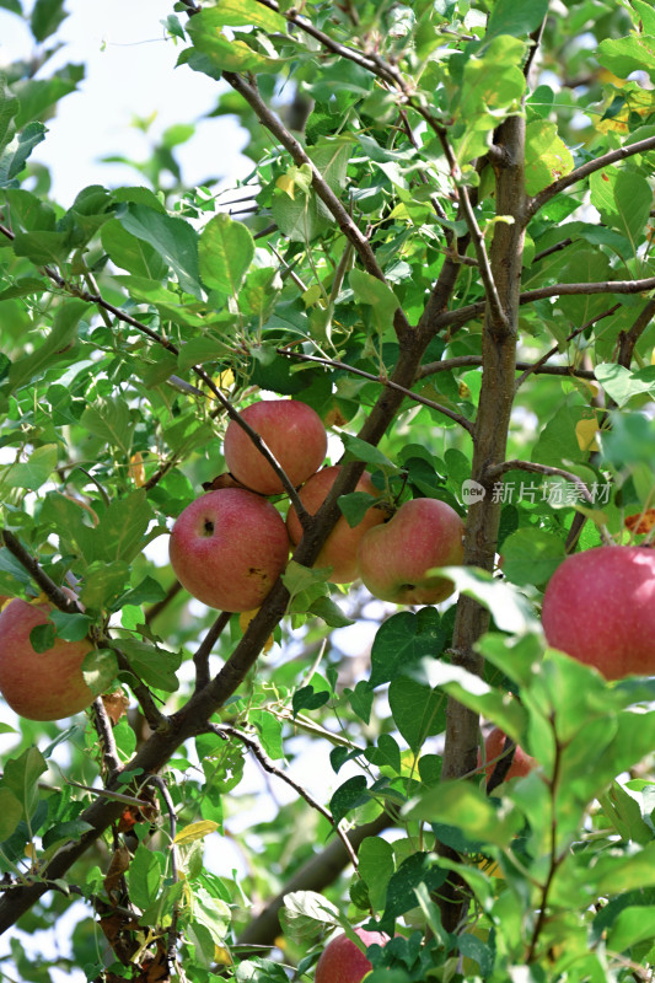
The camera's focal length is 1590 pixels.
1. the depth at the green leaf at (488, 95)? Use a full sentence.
The estimated depth of the green leaf at (488, 95) from the camera is 33 inches.
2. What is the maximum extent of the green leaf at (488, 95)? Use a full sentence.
The length of the green leaf at (488, 95) is about 3 inches.
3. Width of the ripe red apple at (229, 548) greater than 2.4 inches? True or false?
true
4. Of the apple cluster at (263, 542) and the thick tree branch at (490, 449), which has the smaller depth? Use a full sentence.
Weighing the apple cluster at (263, 542) against the thick tree branch at (490, 449) for camera distance, the nearer is the thick tree branch.
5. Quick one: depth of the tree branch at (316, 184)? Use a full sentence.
The tree branch at (316, 184) lies at roughly 38 inches from the camera.
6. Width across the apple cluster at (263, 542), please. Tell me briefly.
The width of the apple cluster at (263, 542) is 8 inches.
